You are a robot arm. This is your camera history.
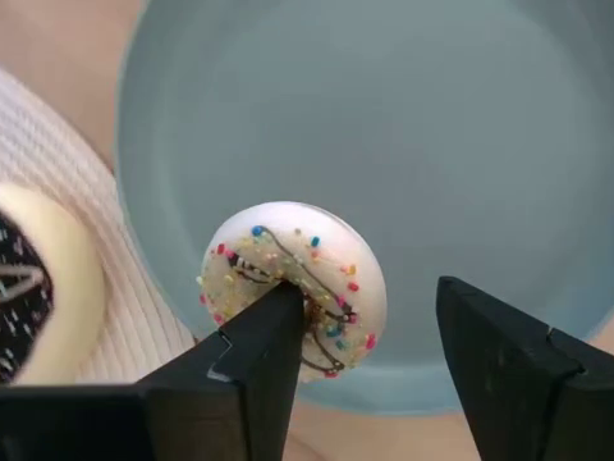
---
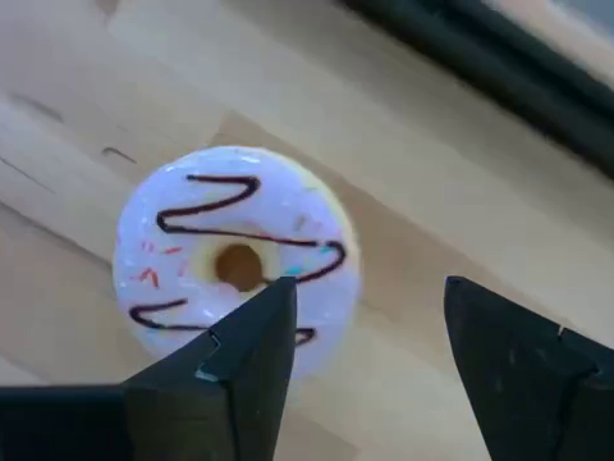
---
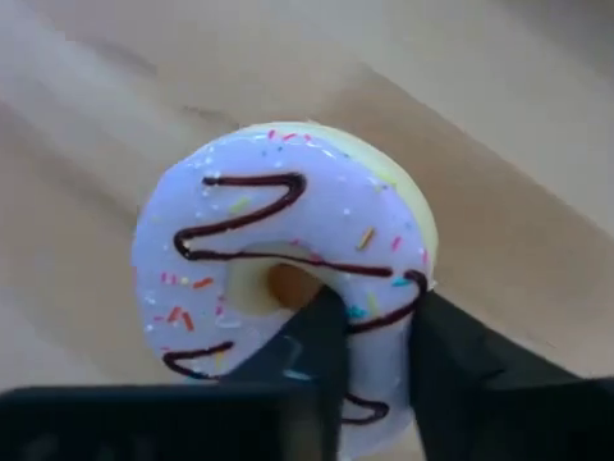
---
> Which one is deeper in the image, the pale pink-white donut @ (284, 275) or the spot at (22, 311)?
spot at (22, 311)
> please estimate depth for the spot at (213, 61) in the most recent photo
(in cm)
12.4
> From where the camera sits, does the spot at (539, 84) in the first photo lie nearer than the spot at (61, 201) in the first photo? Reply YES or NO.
YES
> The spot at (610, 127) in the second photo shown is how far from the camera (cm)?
13.5
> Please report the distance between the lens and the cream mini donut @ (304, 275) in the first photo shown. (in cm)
9.6
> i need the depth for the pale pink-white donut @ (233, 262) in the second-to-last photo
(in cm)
12.6
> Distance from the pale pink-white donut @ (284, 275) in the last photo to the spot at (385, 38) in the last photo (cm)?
7.1
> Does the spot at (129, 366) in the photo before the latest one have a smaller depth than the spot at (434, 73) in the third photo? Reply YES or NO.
NO
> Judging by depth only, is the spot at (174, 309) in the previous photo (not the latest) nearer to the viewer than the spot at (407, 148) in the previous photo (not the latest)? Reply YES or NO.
YES
